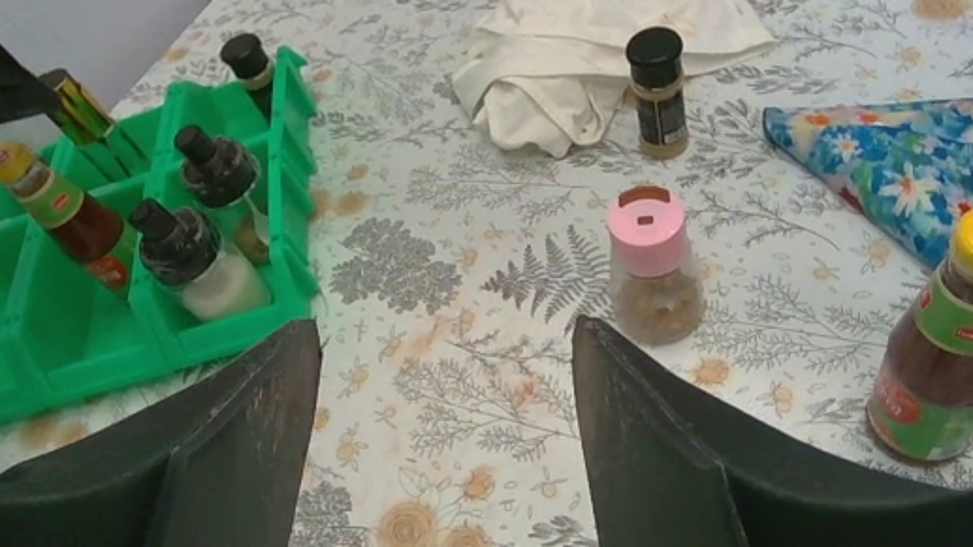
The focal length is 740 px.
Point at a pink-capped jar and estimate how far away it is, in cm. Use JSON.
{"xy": [657, 279], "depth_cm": 46.1}
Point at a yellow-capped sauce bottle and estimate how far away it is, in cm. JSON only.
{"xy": [949, 354], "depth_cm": 33.3}
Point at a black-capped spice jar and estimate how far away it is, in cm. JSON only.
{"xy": [652, 53], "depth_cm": 53.6}
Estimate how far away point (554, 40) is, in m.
0.642
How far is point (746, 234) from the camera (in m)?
0.543
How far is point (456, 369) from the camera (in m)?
0.546
